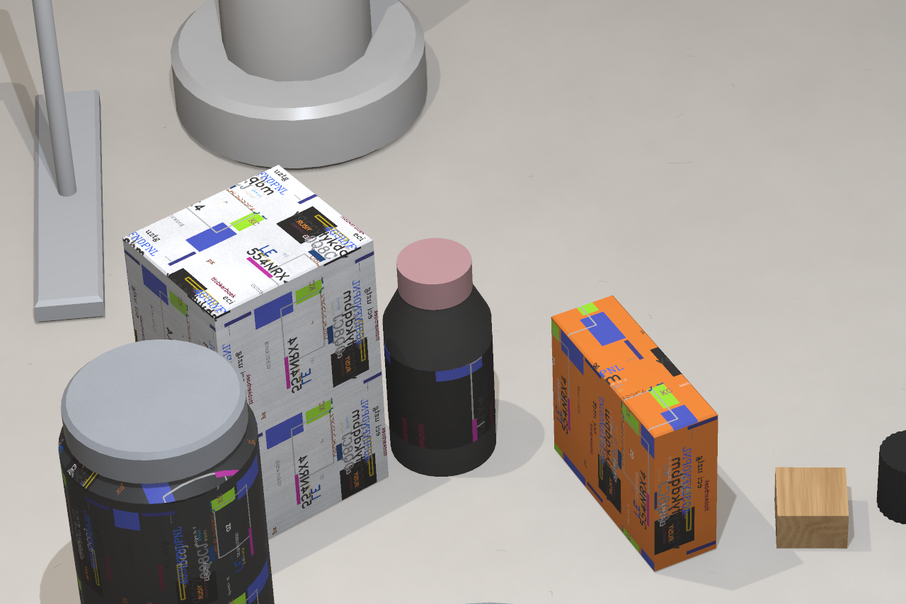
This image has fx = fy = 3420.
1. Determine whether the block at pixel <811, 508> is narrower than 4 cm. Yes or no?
Yes.
